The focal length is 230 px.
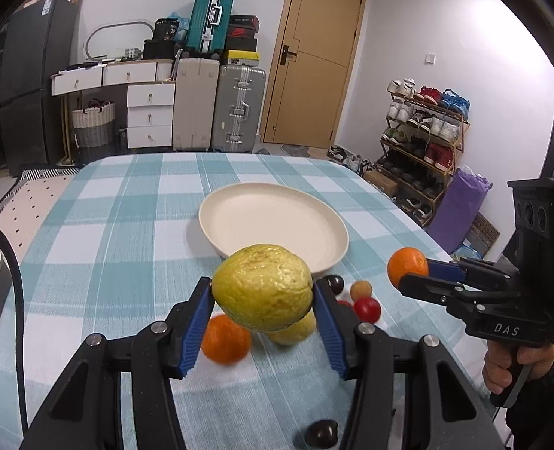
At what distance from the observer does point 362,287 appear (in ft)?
0.749

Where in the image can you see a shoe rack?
(423, 135)

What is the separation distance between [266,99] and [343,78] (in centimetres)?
94.2

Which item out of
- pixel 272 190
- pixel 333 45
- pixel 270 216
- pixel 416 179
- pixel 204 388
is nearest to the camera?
pixel 204 388

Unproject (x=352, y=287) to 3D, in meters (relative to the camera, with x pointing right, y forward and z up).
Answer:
(0.083, 0.235, -0.068)

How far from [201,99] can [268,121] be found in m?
0.900

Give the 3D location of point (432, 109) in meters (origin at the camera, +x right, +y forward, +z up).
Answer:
(1.160, 1.251, 0.839)

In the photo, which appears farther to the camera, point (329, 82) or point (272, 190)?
point (329, 82)

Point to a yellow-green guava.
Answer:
(262,287)

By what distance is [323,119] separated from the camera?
2.340 m

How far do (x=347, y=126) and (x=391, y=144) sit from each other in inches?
36.45

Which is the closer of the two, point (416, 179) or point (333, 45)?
point (416, 179)

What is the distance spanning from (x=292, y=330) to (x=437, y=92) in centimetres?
185.5

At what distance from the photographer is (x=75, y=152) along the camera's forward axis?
1.175 meters

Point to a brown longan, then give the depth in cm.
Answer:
(361, 289), 22.7 cm

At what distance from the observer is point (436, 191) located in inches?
53.42

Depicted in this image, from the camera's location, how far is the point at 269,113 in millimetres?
2084

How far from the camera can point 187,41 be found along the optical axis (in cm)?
111.2

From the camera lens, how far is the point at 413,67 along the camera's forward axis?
1.377 meters

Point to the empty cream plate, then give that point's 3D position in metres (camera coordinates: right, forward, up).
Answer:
[273, 228], at (-0.005, 0.313, -0.005)

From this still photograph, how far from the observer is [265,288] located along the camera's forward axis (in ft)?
0.317
